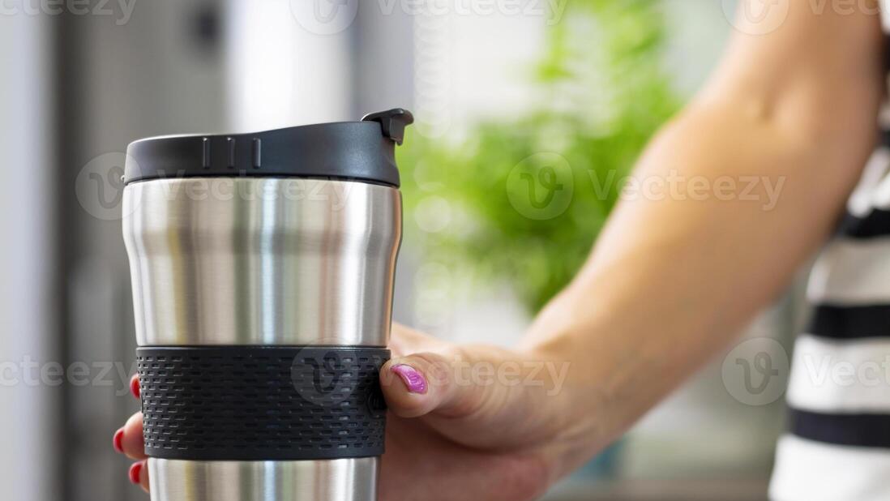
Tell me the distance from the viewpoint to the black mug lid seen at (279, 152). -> Depth: 553 millimetres.
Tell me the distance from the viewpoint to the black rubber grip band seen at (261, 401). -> Depth: 560 millimetres.
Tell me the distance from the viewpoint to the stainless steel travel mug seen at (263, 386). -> Depth: 558 millimetres.
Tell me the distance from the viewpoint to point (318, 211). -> Depth: 559 millimetres.
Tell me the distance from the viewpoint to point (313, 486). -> Depth: 575 millimetres.
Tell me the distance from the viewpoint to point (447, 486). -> Depth: 697 millimetres.
